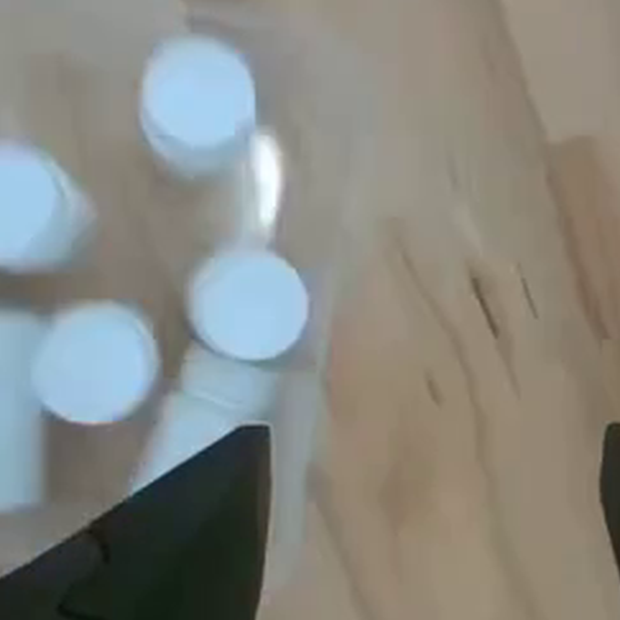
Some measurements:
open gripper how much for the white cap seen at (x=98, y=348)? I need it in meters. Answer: 0.037 m
